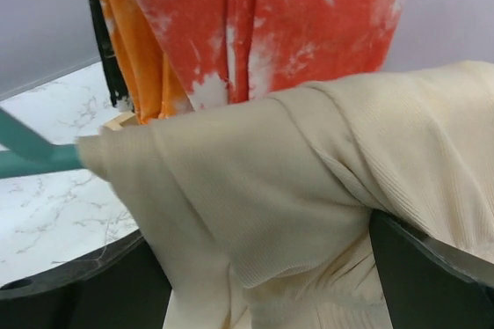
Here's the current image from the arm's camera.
[INFO] the orange trousers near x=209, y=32 sideways correction: left: 4.7 cm
